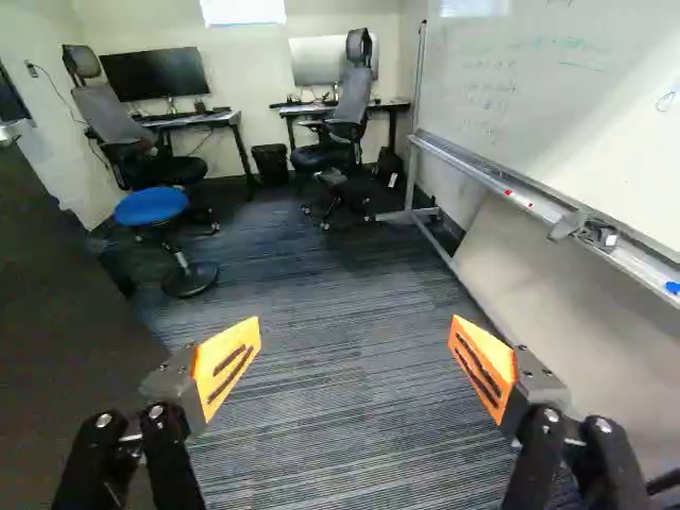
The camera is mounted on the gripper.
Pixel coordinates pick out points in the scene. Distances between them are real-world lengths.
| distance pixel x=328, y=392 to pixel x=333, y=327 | 0.3m |
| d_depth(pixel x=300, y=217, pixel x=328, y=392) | 1.2m |
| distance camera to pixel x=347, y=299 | 1.4m |
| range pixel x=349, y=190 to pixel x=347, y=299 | 1.3m |
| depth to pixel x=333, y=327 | 1.3m |
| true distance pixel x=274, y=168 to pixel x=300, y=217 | 0.9m |
